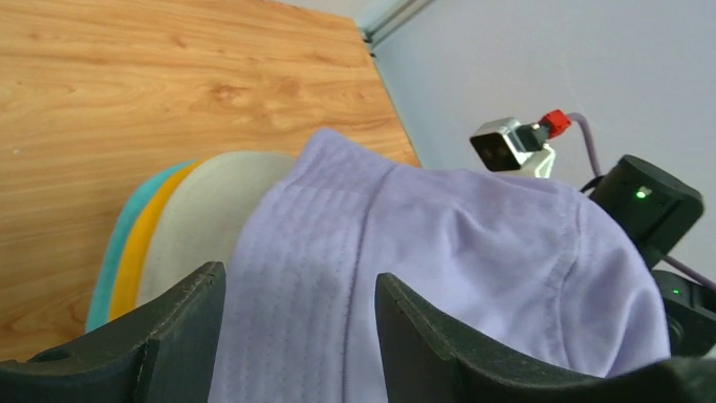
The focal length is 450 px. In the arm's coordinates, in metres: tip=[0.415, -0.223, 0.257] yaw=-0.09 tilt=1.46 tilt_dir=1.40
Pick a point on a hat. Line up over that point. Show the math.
Hat: pixel (514, 254)
Going straight down, the gripper lands at: (243, 307)
Gap right in the image ≈ 0.076 m
Gap up in the image ≈ 0.020 m
Image right, in the arm's axes = (cos(yaw), sin(yaw)) = (cos(-0.09), sin(-0.09)) = (0.996, -0.090)
Image up, in the arm's axes = (-sin(yaw), cos(yaw)) = (0.090, 0.996)
Move = gap right * image right + gap up * image up = 0.076 * (0.996, -0.090) + 0.020 * (0.090, 0.996) = (0.077, 0.013) m
New position = tip + move = (0.415, -0.223) + (0.077, 0.013) = (0.492, -0.210) m
Length of the move = sqrt(0.077^2 + 0.013^2) = 0.078 m
Lined up already (within 0.02 m)? 0.078 >= 0.02, so no
